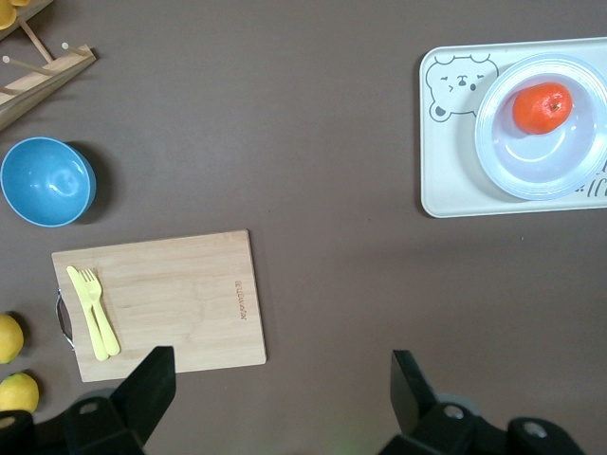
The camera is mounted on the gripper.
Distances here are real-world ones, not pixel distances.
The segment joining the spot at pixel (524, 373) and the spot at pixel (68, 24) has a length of 957 millimetres.
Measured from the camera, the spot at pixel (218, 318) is 627 millimetres away.
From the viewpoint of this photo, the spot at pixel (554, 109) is 530 millimetres away.
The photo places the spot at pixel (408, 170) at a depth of 599 millimetres.
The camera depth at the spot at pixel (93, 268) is 612 millimetres.
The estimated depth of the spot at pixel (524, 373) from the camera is 661 millimetres.
